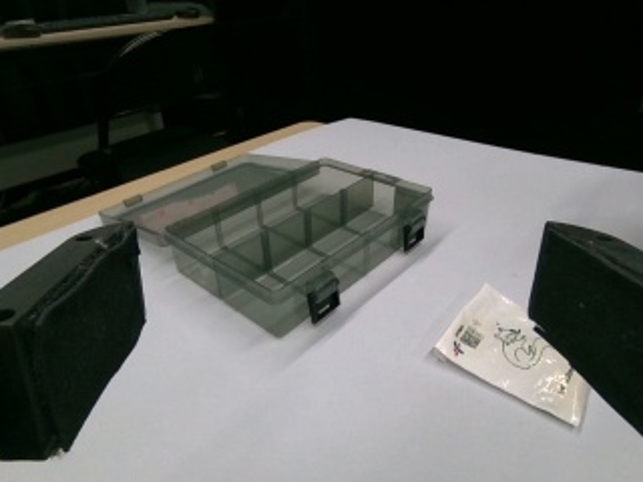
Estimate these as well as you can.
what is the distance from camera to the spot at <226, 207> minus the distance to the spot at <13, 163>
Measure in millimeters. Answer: -1047
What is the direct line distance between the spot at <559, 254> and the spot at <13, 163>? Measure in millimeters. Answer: 1750
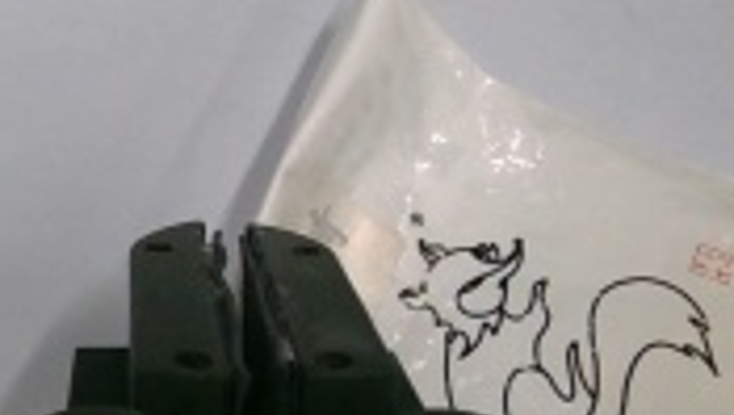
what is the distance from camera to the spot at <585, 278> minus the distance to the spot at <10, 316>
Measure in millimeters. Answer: 26
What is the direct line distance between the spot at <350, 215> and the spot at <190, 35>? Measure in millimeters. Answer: 39
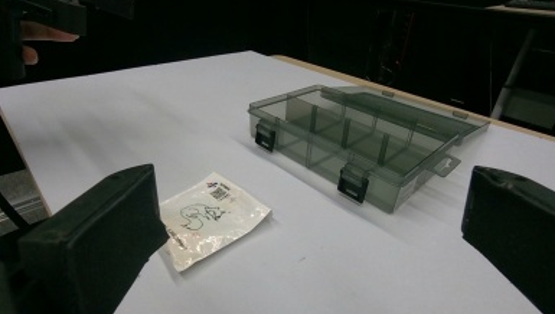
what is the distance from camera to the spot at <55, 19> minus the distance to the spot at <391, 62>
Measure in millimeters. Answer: -1493
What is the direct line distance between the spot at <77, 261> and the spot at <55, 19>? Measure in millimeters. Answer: 286
